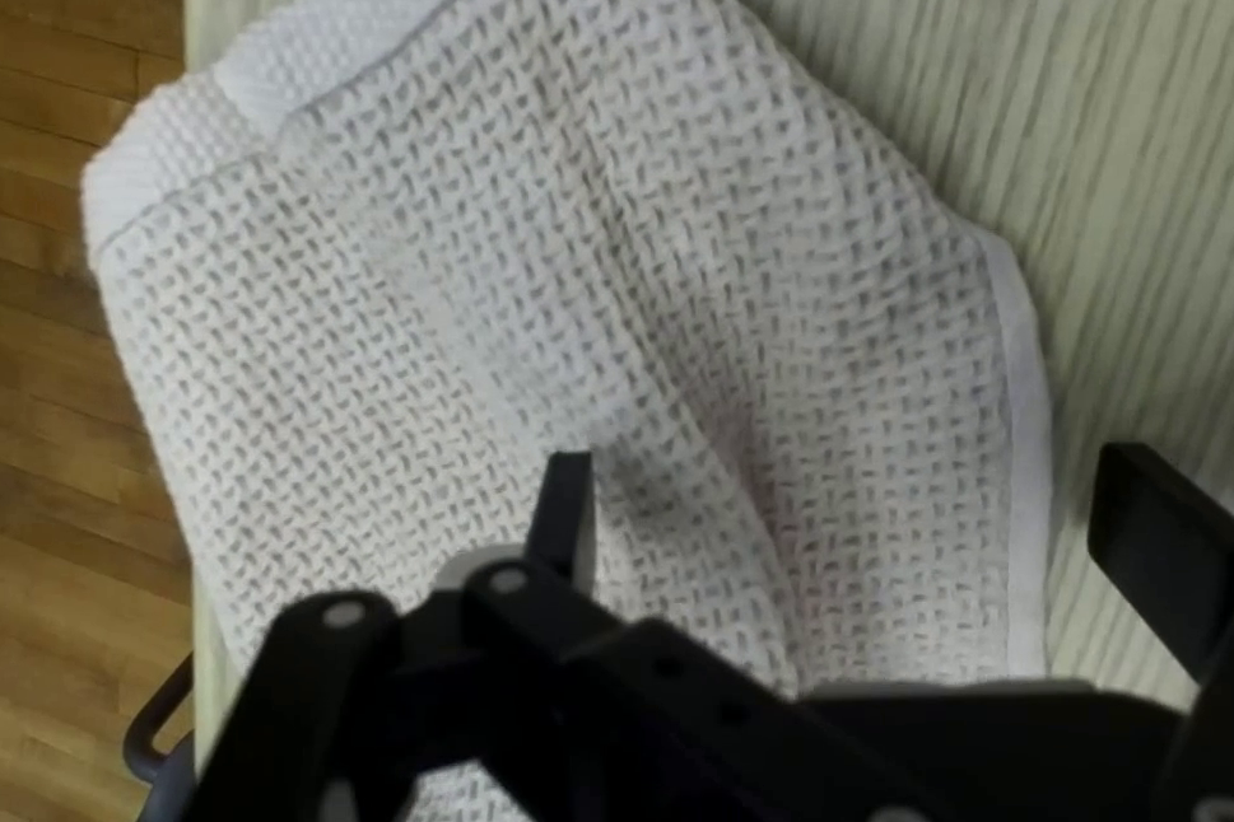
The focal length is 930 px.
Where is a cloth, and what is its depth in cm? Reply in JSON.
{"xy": [504, 228], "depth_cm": 15.2}
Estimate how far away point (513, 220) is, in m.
0.151
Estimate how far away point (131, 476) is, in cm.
122.3
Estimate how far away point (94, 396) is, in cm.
119.9
